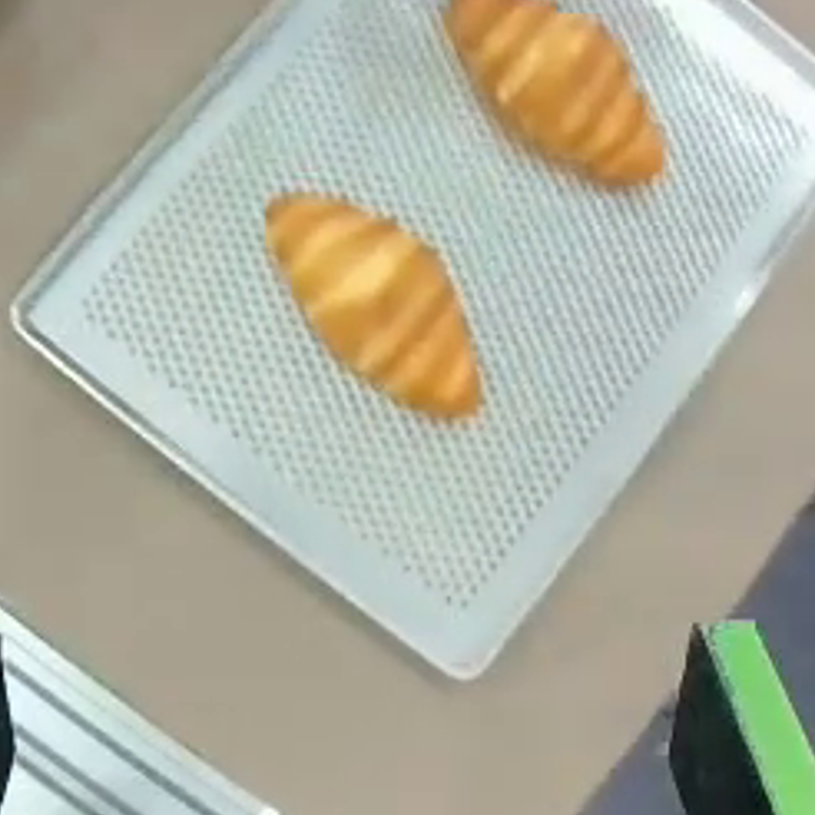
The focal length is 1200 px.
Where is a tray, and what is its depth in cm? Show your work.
Pixel: (604, 296)
Edge pixels: (234, 51), (676, 404)
Size in pixels = √((676 − 234)² + (404 − 51)²) = 566 px
Real size ≈ 30.8 cm
Depth = focal length × real size ÷ size in pixels = 1200 × 30.8 ÷ 566 = 65.3 cm
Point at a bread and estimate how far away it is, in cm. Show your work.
Pixel: (379, 296)
Edge pixels: (315, 197), (452, 416)
Size in pixels = √((452 − 315)² + (416 − 197)²) = 258 px
Real size ≈ 12.9 cm
Depth = focal length × real size ÷ size in pixels = 1200 × 12.9 ÷ 258 = 60.0 cm
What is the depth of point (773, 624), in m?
1.50
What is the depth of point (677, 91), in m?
0.66
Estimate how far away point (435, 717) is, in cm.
60.1
